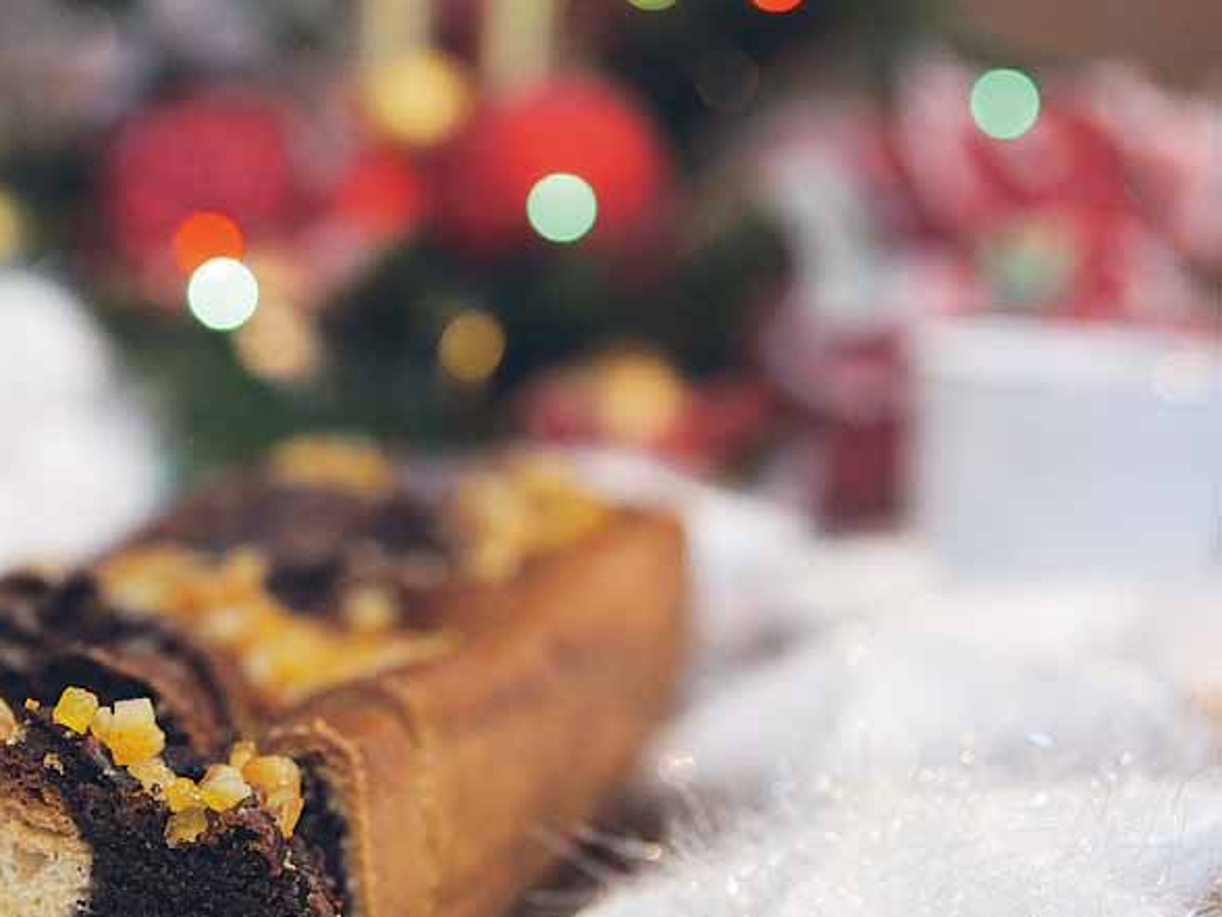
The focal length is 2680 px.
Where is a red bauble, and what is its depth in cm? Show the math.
Pixel: (543, 150)
Edge pixels: (435, 188), (663, 146)
Size in pixels = sqrt((663 - 435)^2 + (188 - 146)^2) = 232 px
Real size ≈ 6.8 cm
Depth = focal length * real size / size in pixels = 2680 * 6.8 / 232 = 78.6 cm
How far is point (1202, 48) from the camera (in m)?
1.037
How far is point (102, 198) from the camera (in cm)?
80.4
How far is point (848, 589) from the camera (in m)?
0.692
